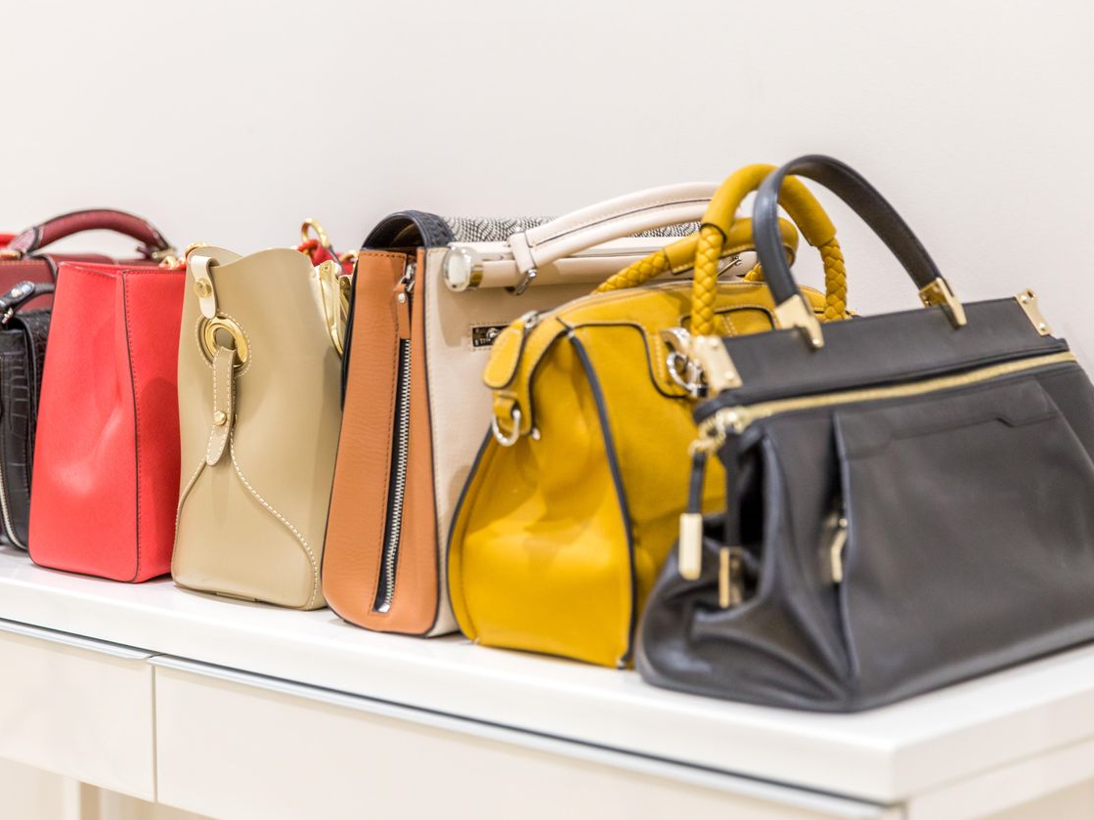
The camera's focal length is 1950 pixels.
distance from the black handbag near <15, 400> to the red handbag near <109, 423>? 11 cm
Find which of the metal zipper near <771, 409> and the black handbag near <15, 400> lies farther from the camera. the black handbag
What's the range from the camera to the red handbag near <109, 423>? 144 cm
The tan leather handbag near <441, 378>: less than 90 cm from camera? no
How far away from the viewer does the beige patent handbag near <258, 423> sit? 136 cm
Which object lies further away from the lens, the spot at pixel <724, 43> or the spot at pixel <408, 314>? the spot at pixel <724, 43>
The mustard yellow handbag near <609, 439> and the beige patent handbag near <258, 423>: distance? 30 cm
